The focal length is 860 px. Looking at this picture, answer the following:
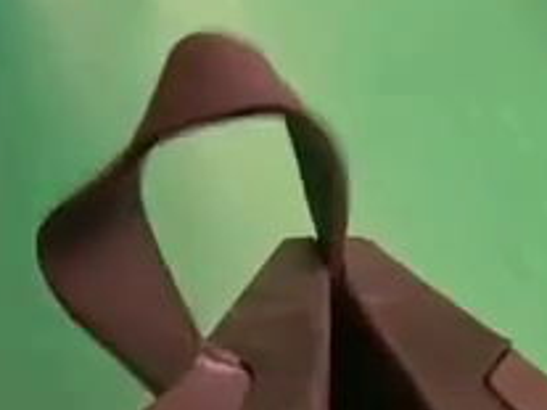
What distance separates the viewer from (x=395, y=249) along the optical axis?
23.4 centimetres

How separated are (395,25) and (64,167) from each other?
0.117 m

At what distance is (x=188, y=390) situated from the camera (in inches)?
2.69

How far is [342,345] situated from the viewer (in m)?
0.092

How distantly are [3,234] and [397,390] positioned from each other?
0.175 m

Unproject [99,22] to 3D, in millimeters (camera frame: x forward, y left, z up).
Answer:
(275, 57, 60)

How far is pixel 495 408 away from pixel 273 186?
0.179 m

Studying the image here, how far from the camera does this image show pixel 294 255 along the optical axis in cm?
9.9

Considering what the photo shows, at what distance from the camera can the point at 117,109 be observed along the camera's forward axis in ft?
0.840

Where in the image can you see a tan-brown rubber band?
(183,175)

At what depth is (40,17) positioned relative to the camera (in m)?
0.276

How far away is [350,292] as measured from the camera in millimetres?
91

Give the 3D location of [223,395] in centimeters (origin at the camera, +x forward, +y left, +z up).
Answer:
(6.7, 0.4, -1.5)

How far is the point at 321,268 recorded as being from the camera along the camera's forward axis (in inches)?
3.76

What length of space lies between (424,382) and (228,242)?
6.41 inches
